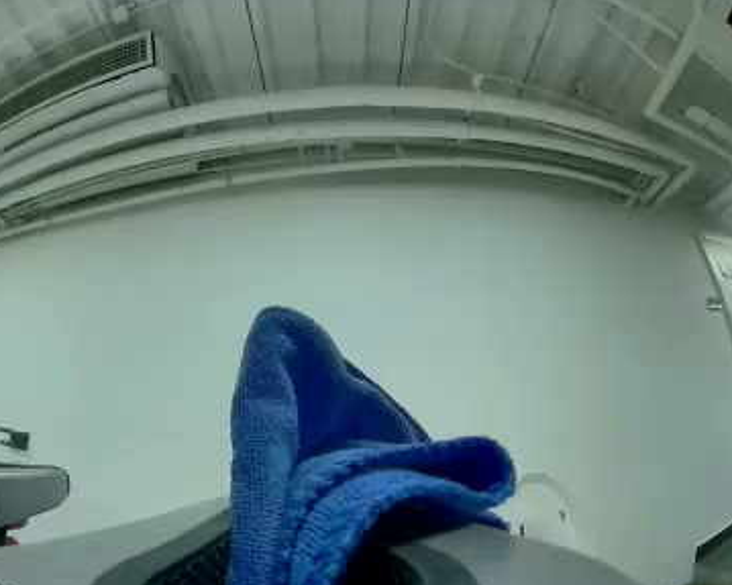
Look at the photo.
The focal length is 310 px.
Q: Which of the surface at (300, 229) and the cloth near (292, 508) is at the front, depth-wise?
A: The cloth near (292, 508)
Q: I'd like to know the distance between the cloth near (292, 508) and the surface at (300, 229).
A: 1.74 meters
Q: Camera distance of the surface at (327, 66)?
A: 1.64 meters
Q: How far apart, point to point, are the surface at (127, 72) and the surface at (111, 547)?
A: 2.04 meters
Q: How far away does the surface at (111, 547) sit from the point where this was shot?
A: 0.04 meters
Q: How far is the surface at (198, 86) from where the picture was taken?
A: 1.54 meters
Q: Where along the depth axis is the surface at (357, 331), counting from the camera?
A: 1.43 meters
